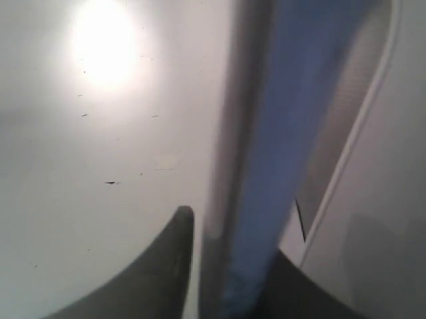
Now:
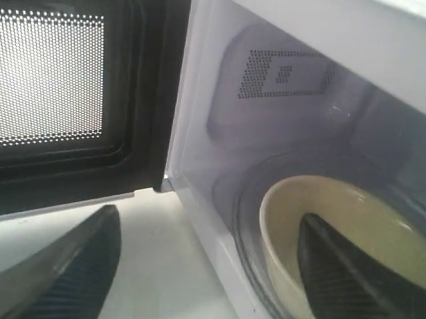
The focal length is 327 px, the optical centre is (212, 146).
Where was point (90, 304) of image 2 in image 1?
on the gripper
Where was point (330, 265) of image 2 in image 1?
on the gripper
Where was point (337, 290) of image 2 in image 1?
on the gripper
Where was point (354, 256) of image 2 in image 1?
on the gripper
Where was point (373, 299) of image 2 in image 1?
on the gripper
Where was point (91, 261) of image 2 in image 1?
on the gripper
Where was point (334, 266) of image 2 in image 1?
on the gripper
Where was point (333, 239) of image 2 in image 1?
on the gripper
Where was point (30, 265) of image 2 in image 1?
on the gripper
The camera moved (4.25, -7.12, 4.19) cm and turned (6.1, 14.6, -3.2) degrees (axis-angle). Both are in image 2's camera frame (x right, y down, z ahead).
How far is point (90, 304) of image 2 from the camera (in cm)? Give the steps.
Same point in image 1: it moves with the camera, so can't triangulate
Estimated depth: about 9.5 cm
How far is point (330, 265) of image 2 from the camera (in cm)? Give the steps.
Same point in image 1: it moves with the camera, so can't triangulate
Estimated depth: about 9.3 cm
